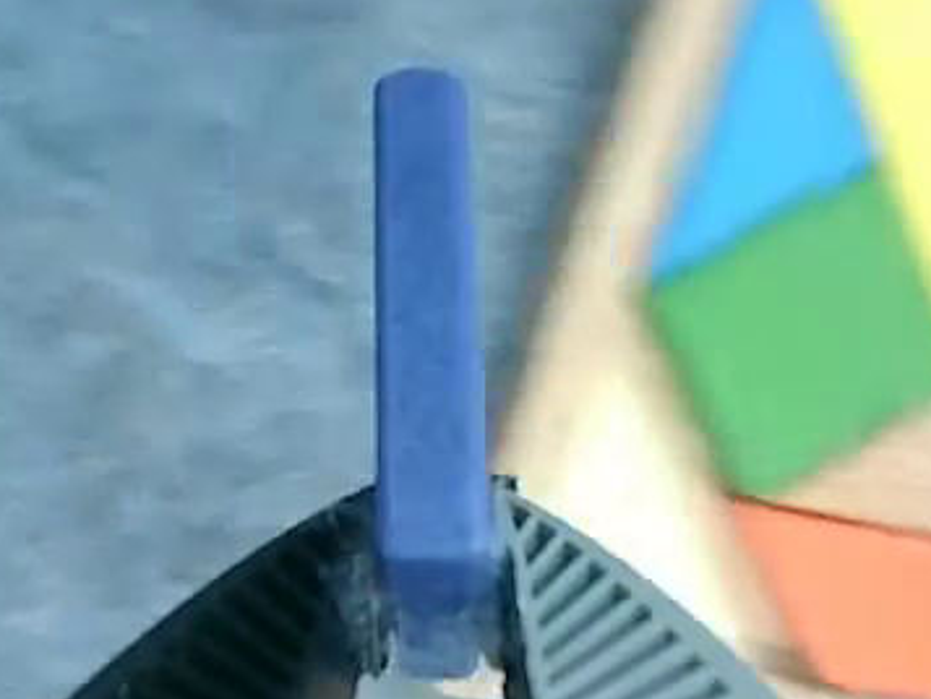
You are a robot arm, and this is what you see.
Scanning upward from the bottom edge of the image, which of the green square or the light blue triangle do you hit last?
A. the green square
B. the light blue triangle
B
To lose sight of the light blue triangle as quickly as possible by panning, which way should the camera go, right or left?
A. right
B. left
B
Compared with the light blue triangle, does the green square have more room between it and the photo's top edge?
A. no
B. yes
B
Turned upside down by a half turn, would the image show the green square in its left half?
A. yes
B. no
A
